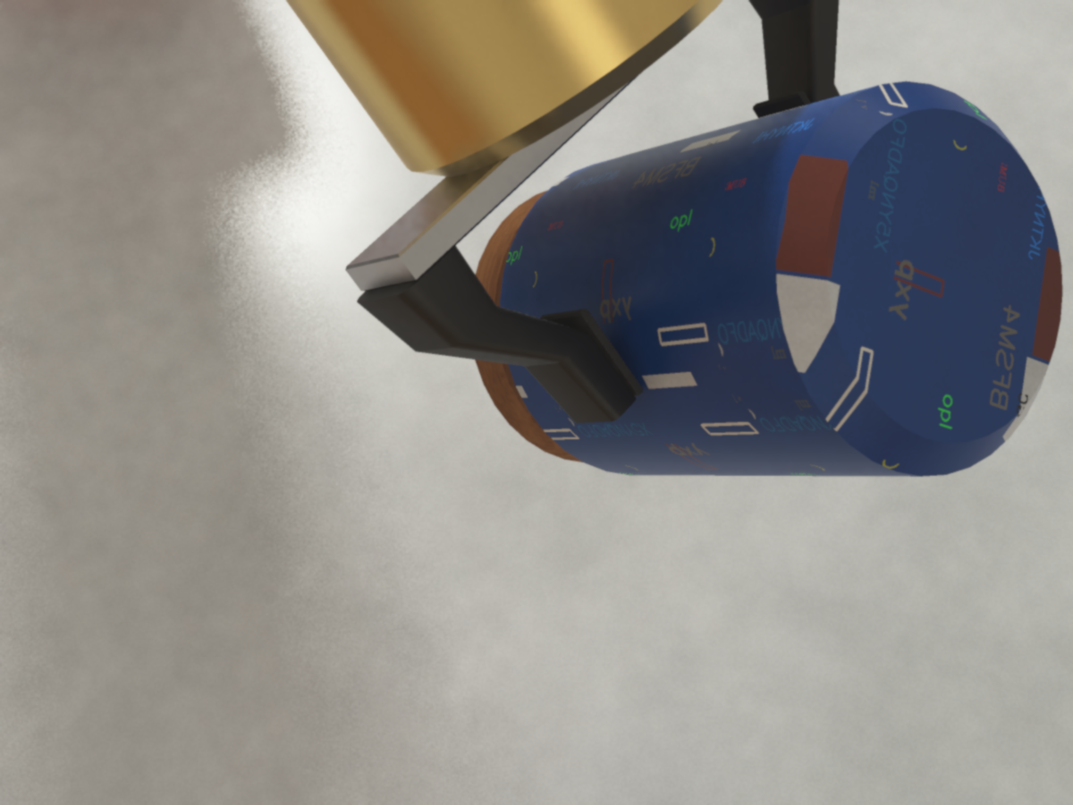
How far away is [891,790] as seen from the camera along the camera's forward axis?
1.595 feet

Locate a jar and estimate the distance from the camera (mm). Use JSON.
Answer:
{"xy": [796, 292], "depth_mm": 277}

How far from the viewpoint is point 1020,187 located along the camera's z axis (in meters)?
0.303

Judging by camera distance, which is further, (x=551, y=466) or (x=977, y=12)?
(x=977, y=12)

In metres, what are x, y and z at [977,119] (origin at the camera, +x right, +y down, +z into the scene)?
(0.080, -0.052, 0.297)

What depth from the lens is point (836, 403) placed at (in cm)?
28.1

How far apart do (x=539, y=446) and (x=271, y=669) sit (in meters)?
0.169

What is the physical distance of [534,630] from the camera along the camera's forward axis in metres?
0.512

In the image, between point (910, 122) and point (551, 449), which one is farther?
point (551, 449)

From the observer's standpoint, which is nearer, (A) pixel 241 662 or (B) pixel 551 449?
(B) pixel 551 449

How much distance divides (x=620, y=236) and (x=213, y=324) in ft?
0.930

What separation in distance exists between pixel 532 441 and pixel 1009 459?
0.758 feet

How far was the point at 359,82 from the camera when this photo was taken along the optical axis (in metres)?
0.301

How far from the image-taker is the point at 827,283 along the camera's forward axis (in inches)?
10.85

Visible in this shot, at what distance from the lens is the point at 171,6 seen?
0.648 metres

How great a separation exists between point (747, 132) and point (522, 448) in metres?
0.252

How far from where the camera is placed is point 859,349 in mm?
279

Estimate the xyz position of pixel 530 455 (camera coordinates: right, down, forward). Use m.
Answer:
(-0.002, 0.018, 0.544)
